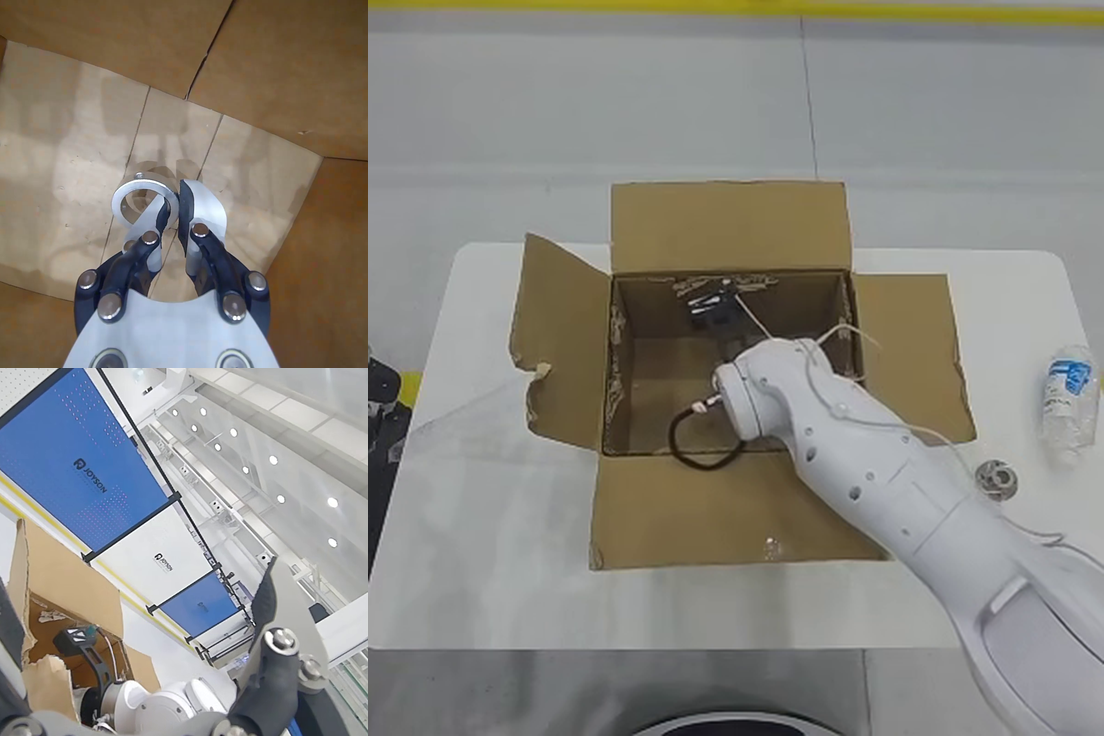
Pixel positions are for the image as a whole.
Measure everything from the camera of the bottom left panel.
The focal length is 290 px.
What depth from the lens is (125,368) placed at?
32.160 feet

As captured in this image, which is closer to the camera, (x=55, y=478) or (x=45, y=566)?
(x=45, y=566)

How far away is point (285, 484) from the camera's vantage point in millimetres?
9807

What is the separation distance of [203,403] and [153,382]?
1903 millimetres

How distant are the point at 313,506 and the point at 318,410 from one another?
8.909 feet

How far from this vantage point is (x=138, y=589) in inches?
140.75

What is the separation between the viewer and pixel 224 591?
4411mm

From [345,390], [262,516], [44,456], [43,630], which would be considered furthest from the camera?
[262,516]

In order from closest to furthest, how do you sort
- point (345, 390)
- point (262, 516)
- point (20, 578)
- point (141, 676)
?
point (20, 578)
point (141, 676)
point (345, 390)
point (262, 516)

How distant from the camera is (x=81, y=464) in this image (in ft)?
7.236

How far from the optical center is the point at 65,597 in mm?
476

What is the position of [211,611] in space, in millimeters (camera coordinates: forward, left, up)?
(4658, -408, -915)

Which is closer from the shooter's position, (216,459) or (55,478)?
(55,478)

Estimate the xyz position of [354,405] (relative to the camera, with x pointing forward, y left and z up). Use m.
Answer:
(8.226, -4.494, 3.885)

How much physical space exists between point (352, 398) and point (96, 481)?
8.505m

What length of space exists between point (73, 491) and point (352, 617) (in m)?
6.438

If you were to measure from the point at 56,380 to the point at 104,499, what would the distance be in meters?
1.031

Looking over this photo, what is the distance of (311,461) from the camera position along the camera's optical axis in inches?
357.91

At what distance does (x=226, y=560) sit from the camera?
30.332 ft

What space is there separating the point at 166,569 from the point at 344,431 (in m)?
7.227

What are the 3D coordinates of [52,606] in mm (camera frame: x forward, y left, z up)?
(446, 212, -91)

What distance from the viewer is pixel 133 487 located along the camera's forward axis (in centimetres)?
257.3

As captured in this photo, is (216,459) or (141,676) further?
(216,459)
